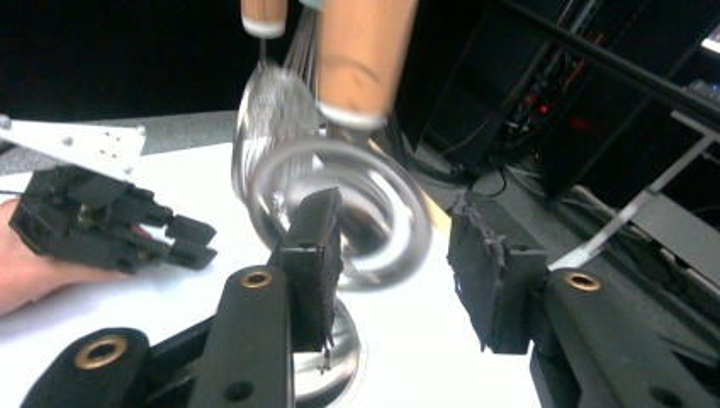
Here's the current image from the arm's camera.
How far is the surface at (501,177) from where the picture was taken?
Looks like 6.2 feet.
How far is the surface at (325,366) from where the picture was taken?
Looks like 1.0 feet.
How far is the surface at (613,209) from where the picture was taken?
Looks like 5.9 feet.
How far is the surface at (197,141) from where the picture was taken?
Looks like 4.0 feet.
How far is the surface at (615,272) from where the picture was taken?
Looks like 5.2 feet.
